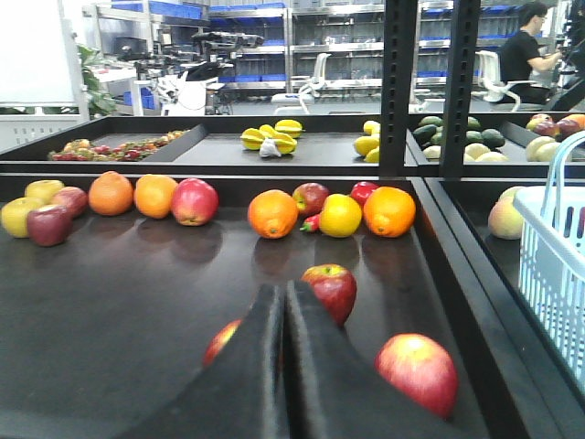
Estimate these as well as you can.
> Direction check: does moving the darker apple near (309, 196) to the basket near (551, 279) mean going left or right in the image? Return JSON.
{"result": "right"}
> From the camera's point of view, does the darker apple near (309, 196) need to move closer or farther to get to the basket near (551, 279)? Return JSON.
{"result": "closer"}
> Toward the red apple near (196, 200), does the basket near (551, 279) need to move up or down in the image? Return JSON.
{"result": "up"}
